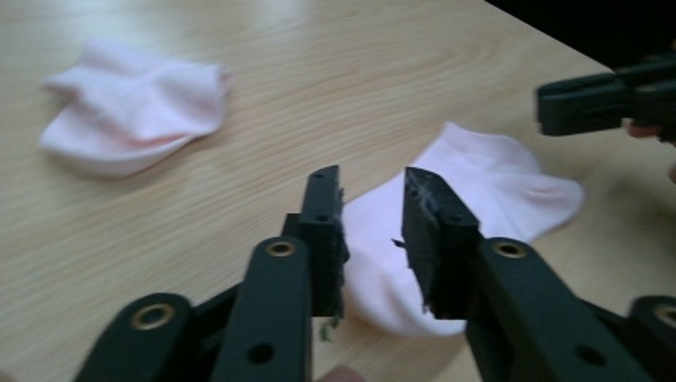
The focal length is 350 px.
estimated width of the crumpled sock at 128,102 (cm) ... 8
